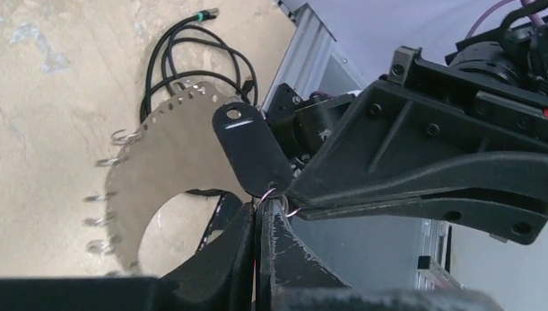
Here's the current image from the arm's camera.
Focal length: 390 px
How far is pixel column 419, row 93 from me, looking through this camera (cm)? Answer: Roughly 19.3 centimetres.
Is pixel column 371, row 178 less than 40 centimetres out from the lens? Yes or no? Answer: yes
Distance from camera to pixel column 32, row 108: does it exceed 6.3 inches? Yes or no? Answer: yes
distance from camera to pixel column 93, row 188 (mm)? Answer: Approximately 406 millimetres.
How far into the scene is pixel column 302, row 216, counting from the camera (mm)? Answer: It's about 160 millimetres away.
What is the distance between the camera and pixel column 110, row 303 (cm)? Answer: 3.3 centimetres, roughly.
